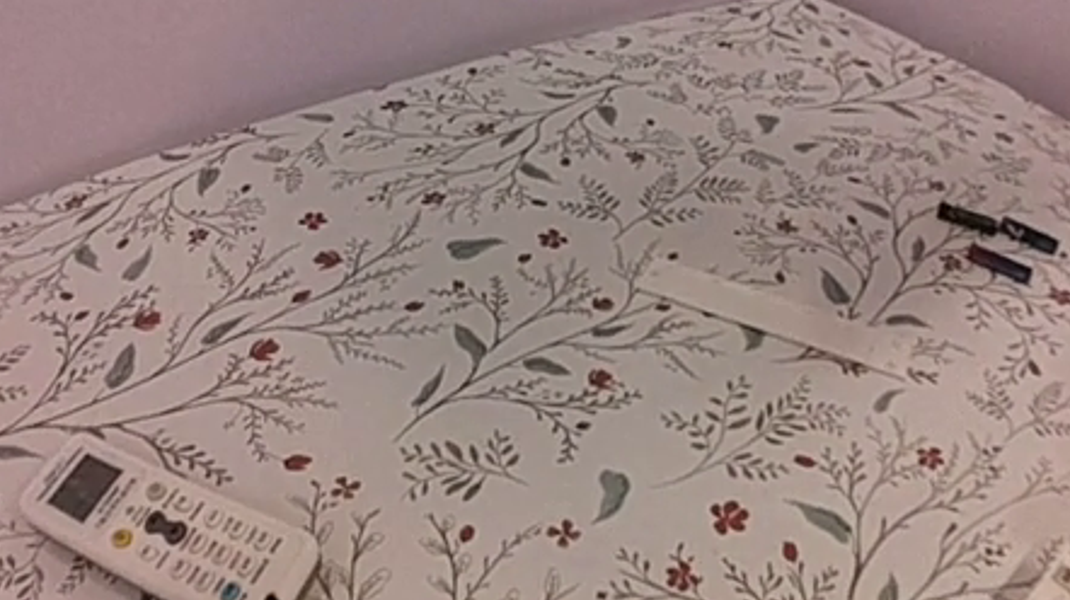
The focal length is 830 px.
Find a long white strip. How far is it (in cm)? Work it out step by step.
Pixel: (790, 320)
Edge pixels: (645, 274), (889, 352)
Apparent span = √((889 − 645)² + (352 − 274)²) = 256 px
Real span ≈ 13.8 cm
Distance from the camera = focal length × real span ÷ apparent span = 830 × 13.8 ÷ 256 = 44.7 cm
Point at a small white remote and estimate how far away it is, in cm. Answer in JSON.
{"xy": [197, 550], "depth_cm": 26.3}
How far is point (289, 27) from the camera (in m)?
0.550
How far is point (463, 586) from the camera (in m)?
0.291
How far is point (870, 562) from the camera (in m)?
0.309
